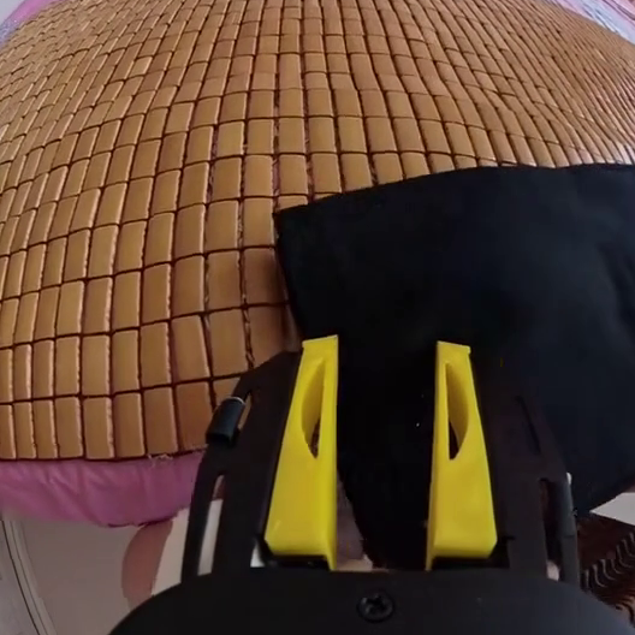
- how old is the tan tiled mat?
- Can't tell the mat's age from this photo.
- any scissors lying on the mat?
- No, I don't see any scissors there.
- Camera distance of the bamboo mat at pixel (168, 149) (centimetres)? Answer in JSON.
- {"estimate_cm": 24.3}
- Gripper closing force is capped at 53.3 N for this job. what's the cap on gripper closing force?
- It's capped at 53.3 N.
- What depth would a depth sensor at the camera report for pixel (260, 191) (centimetres)? Answer in JSON.
- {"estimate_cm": 22.7}
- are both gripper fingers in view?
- Yes, both are.
